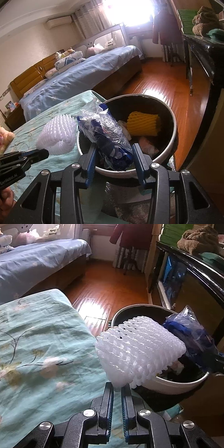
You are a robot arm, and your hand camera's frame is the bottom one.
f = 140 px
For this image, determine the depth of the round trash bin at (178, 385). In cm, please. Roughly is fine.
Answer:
Around 17 centimetres.
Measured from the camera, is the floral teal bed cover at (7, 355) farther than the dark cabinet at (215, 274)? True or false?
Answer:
False
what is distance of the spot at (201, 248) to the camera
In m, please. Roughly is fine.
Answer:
About 0.64 metres.
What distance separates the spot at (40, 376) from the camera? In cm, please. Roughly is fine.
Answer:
It's roughly 19 centimetres from the lens.
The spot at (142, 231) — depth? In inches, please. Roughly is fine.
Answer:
Its depth is about 62 inches.
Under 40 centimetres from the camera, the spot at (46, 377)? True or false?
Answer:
True
